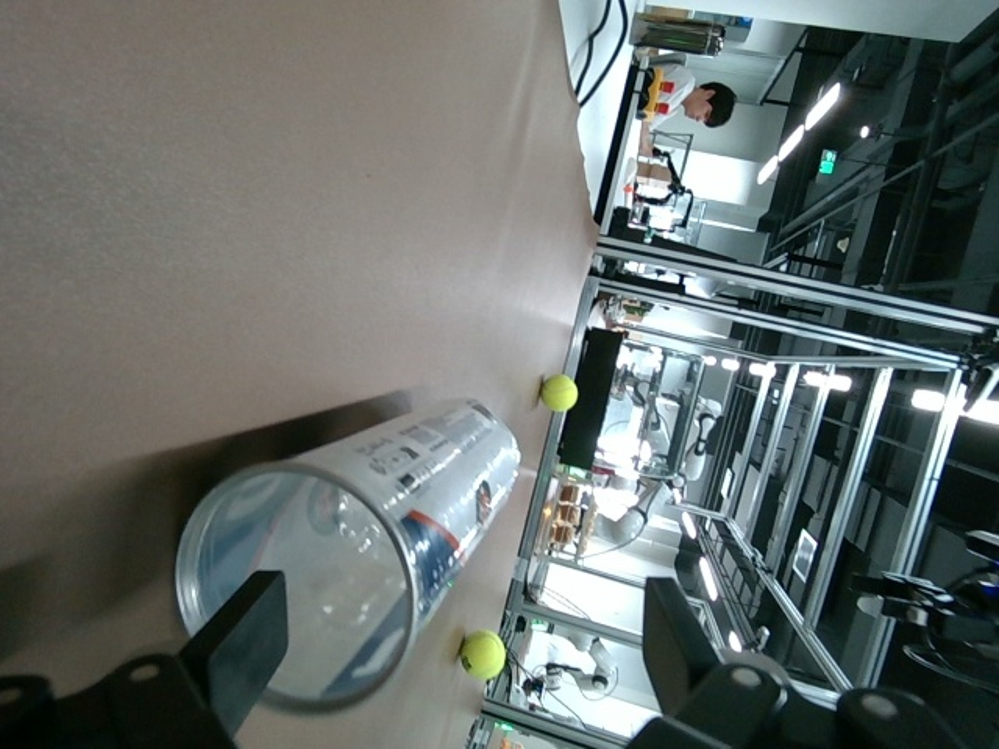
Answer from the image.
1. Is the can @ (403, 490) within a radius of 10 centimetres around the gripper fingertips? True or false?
true
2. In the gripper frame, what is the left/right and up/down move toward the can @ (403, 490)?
left: 2.2 centimetres and up: 2.5 centimetres
